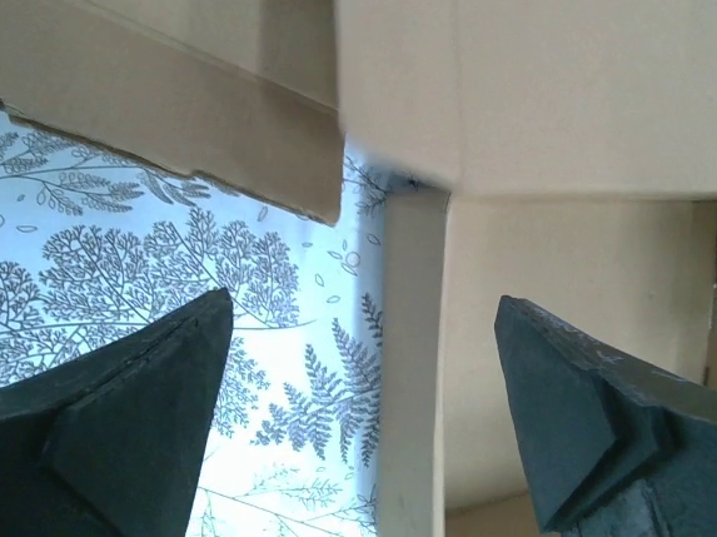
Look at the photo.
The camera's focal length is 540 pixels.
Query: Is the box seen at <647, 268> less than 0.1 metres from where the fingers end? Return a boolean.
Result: false
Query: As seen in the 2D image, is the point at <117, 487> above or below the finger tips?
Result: below
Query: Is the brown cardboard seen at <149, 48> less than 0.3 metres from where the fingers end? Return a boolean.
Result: true
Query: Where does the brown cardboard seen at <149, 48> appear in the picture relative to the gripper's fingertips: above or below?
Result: above
